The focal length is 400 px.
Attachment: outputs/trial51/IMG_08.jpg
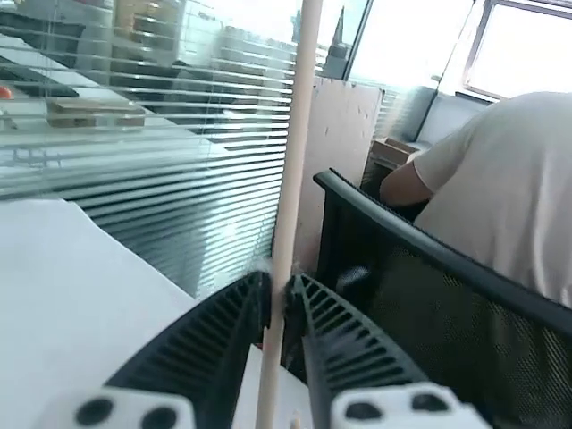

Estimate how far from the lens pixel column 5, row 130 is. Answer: 24.7 in
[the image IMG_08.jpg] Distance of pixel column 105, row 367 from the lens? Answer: 15.3 in
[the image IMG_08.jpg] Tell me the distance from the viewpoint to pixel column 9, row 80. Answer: 24.0 in
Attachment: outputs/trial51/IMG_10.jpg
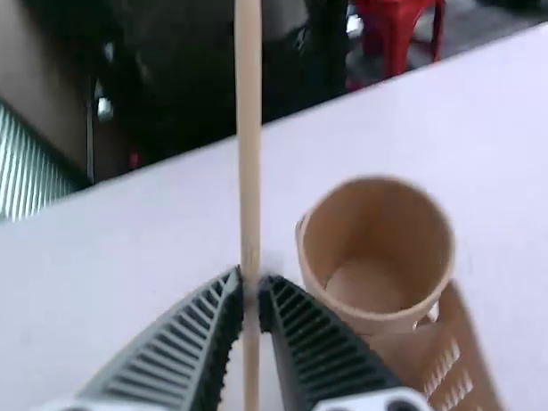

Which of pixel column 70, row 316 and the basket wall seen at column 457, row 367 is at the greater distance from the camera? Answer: Pixel column 70, row 316
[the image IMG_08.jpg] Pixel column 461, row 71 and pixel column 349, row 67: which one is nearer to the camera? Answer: Pixel column 349, row 67
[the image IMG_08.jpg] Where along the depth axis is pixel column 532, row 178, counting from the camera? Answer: 22.2 in
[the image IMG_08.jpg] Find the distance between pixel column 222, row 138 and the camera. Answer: 39.6 in
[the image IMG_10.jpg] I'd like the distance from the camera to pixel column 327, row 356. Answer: 3.7 in
